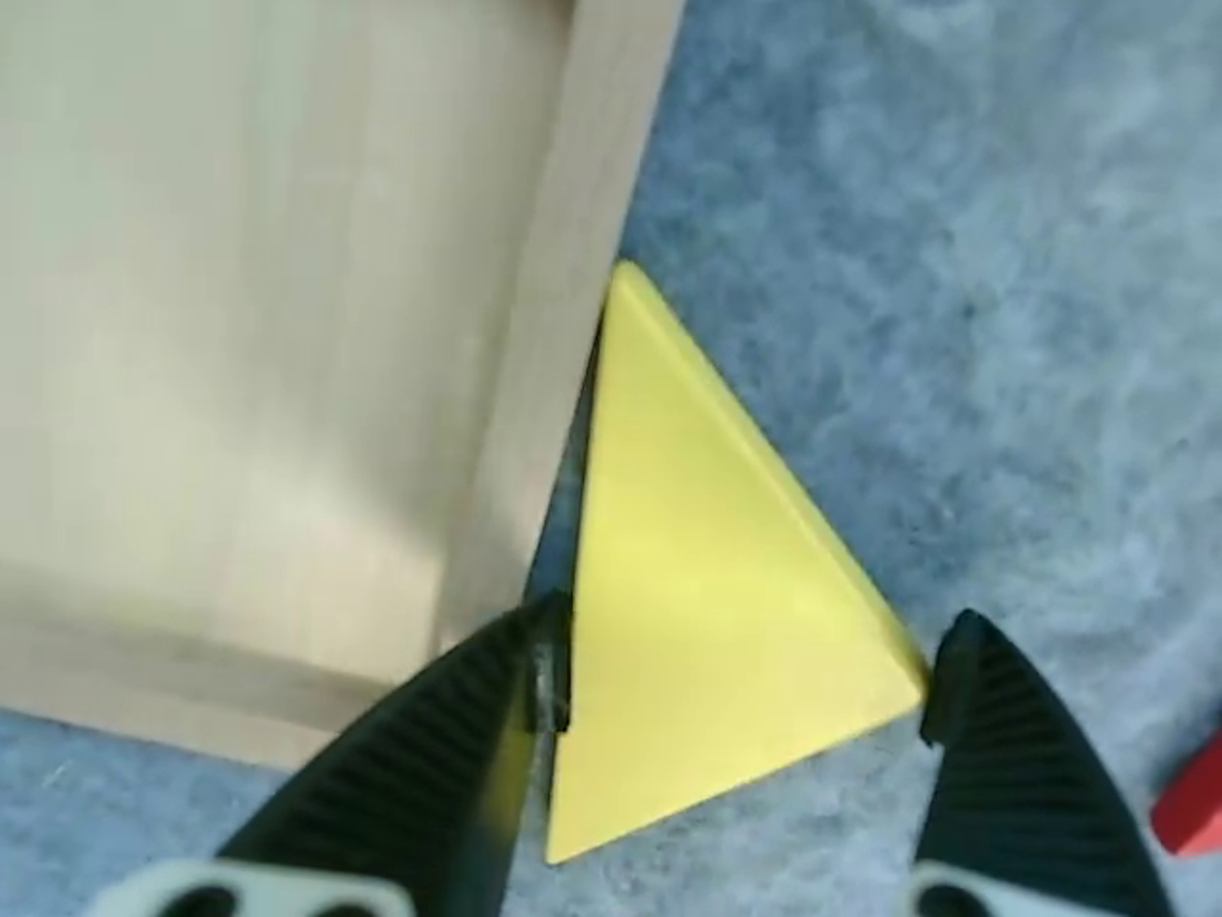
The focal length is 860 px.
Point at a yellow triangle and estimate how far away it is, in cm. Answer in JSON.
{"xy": [736, 644], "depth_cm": 11.3}
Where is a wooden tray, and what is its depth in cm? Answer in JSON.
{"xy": [312, 230], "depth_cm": 10.2}
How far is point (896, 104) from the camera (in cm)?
9.5
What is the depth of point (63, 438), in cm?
11.5
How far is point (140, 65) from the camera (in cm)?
9.5
